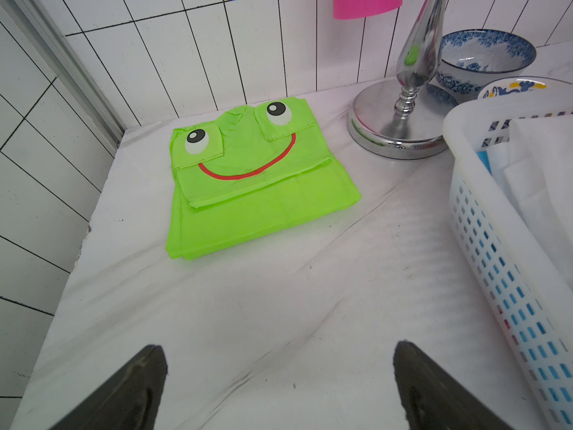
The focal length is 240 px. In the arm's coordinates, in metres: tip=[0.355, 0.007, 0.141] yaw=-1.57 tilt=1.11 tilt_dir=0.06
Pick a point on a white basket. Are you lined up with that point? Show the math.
White basket: pixel (500, 264)
Where the gripper would land if lowered vertically: (286, 379)
Gap right in the image ≈ 0.162 m
Gap up in the image ≈ 0.061 m
Image right, in the arm's axes = (cos(yaw), sin(yaw)) = (cos(-1.57), sin(-1.57)) = (0.001, -1.000)
Image up, in the arm's axes = (-sin(yaw), cos(yaw)) = (1.000, 0.001)
Move = gap right × image right + gap up × image up = 0.162 × (0.001, -1.000) + 0.061 × (1.000, 0.001) = (0.061, -0.162) m
Goal = tip + move = (0.355, 0.007) + (0.061, -0.162) = (0.416, -0.155) m
Distance to move = √(0.061² + (-0.162)²) = 0.173 m
Lined up (within 0.02 m)? 0.173 ≥ 0.02, so no
